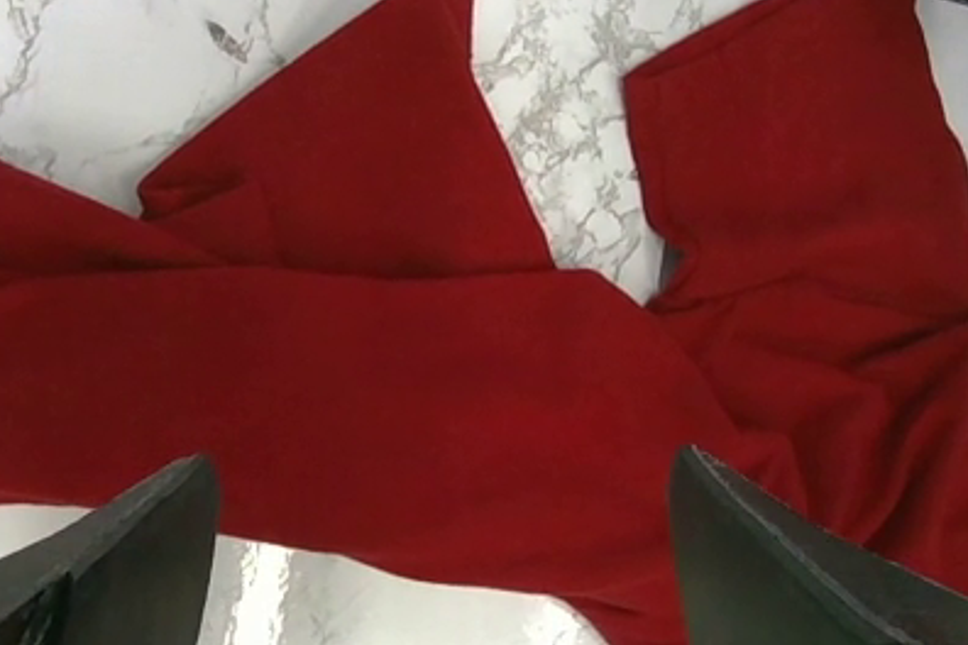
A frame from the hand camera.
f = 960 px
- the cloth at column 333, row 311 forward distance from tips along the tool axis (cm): 12.2
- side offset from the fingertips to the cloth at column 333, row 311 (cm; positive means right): -3.4
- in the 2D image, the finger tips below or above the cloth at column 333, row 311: below
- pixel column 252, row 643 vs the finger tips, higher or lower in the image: lower
